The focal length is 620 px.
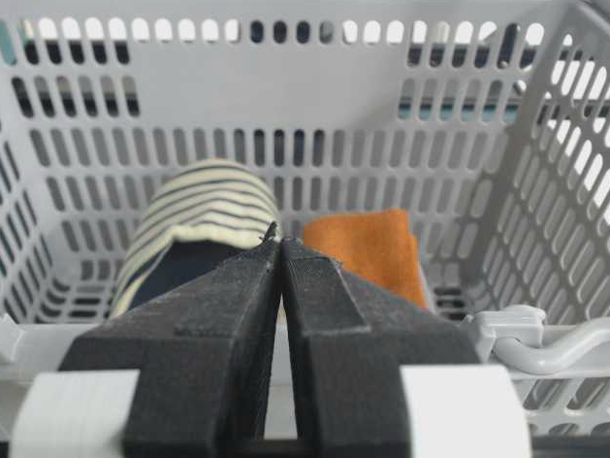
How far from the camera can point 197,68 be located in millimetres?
439

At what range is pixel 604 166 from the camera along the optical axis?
0.37 meters

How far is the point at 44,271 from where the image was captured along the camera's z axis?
1.756 feet

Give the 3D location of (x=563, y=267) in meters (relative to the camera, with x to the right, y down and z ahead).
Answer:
(0.172, 0.025, 0.412)

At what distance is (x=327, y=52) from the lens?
0.44 meters

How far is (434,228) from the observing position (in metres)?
0.56

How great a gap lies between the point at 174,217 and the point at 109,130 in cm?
10.2

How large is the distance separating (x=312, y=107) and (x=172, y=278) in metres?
0.17

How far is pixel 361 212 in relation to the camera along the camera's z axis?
0.53 m

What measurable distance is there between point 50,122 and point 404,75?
271 millimetres

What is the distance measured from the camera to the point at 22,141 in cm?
47.2

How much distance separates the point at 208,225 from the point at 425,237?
0.773 ft

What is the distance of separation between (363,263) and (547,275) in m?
0.13

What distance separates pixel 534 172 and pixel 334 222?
0.15 meters

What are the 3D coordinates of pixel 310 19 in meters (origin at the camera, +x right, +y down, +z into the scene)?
(0.004, -0.140, 0.412)

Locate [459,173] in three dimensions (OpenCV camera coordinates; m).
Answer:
(0.128, -0.046, 0.514)

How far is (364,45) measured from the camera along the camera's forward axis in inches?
17.02

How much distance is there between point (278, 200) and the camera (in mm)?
529
